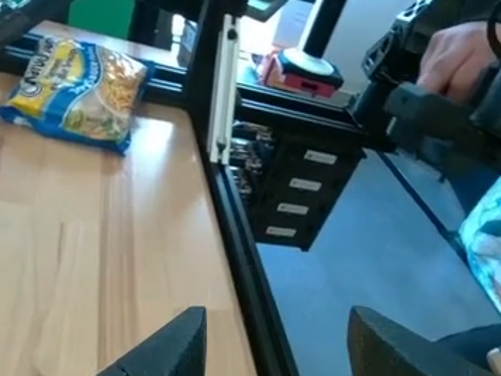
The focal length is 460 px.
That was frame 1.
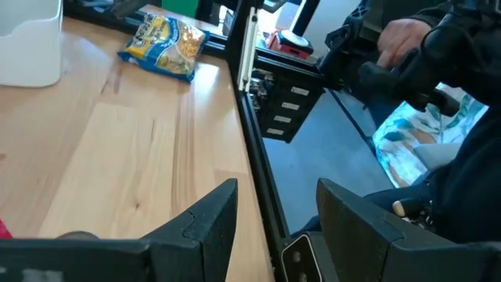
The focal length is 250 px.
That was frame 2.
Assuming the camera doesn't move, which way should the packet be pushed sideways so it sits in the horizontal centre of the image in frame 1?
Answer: Right
